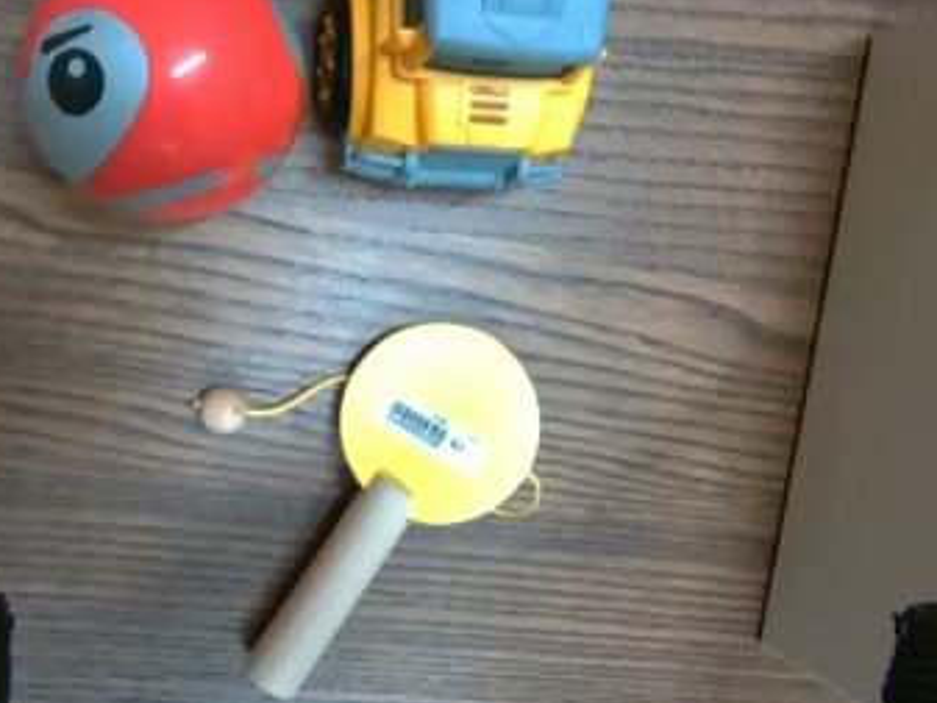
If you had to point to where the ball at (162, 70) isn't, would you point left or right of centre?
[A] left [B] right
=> [B]
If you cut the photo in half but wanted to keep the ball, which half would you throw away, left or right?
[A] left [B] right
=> [B]
